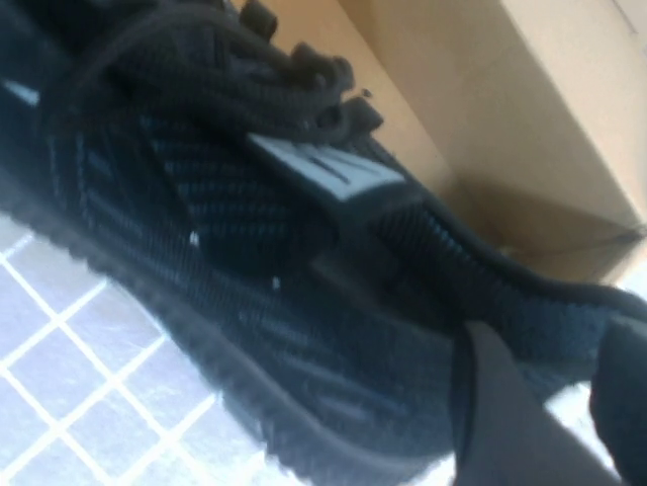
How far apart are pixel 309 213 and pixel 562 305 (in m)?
0.080

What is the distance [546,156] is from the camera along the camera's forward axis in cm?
35.3

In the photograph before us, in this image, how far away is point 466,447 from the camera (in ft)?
0.242

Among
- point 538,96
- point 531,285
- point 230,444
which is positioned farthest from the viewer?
point 230,444

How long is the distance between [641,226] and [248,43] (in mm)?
279

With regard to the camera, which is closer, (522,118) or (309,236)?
(309,236)

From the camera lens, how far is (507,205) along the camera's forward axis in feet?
1.345

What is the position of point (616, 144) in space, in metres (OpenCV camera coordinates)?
(0.167, -0.058, 0.339)

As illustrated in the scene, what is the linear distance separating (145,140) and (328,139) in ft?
0.118

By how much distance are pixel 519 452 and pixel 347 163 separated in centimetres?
6.4

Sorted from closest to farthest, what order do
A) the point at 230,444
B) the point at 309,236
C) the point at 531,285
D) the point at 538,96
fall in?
the point at 309,236 → the point at 531,285 → the point at 538,96 → the point at 230,444

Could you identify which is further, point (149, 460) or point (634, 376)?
point (149, 460)

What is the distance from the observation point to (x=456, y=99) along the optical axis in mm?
385

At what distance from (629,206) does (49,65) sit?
0.308m

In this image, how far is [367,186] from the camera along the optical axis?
10.8 cm

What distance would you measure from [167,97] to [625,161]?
301 mm

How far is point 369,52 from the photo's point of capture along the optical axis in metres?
0.426

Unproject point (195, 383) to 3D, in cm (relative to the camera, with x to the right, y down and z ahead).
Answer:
(-7.4, 8.2, 37.6)

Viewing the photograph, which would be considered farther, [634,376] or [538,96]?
[538,96]

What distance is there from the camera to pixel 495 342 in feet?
0.340

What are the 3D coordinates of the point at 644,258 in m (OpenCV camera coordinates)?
(0.172, 0.005, 0.320)

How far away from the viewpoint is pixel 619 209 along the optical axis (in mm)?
333

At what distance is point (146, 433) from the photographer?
36.4 cm
